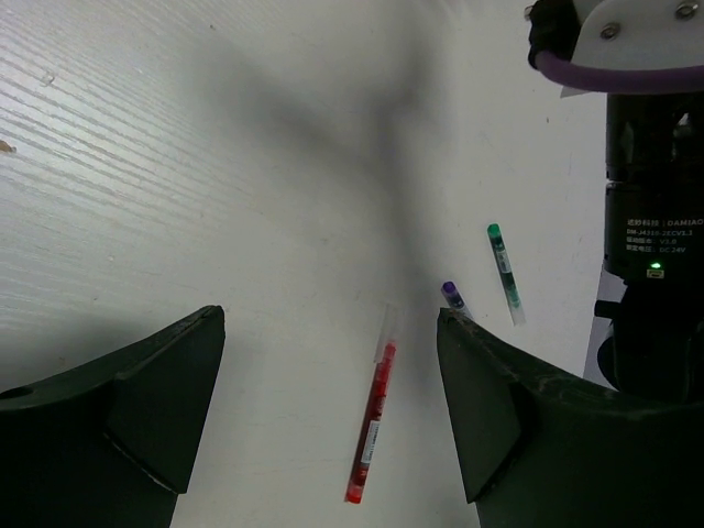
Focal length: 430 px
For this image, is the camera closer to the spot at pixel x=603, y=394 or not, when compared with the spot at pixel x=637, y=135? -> yes
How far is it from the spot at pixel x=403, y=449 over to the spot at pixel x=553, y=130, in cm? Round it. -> 42
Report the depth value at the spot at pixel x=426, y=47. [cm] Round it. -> 32
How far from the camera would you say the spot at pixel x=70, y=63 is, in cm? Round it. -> 16
